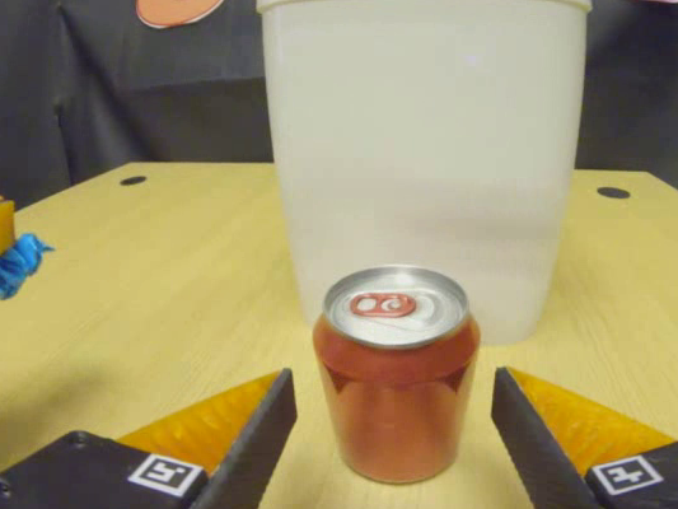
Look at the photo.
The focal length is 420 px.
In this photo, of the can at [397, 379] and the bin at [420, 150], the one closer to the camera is the can.
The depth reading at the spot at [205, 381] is 10.2 inches.
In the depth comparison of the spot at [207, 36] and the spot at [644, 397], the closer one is the spot at [644, 397].
